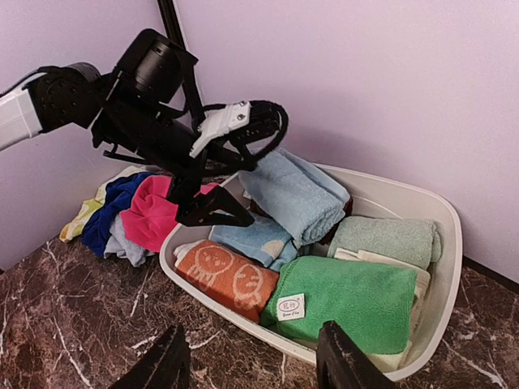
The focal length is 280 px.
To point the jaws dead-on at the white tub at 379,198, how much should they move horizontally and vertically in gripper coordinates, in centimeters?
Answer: Right 19.1 cm; down 8.5 cm.
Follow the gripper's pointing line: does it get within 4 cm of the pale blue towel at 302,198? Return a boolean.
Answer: False
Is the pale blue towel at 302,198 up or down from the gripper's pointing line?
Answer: Down.
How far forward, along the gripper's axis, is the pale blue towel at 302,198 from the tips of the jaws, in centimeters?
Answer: About 24.1 cm.
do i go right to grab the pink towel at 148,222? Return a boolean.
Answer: False
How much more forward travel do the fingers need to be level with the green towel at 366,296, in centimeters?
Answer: About 10.7 cm.
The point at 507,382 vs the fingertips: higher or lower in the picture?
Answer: Lower.
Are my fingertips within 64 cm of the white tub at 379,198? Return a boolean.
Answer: True
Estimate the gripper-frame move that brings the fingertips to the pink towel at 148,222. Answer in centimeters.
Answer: Left 17.4 cm; down 14.4 cm; forward 31.6 cm.
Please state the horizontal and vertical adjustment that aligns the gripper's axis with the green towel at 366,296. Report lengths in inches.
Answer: Right 4.2 in; down 3.8 in.
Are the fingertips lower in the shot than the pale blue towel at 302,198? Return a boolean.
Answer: True.
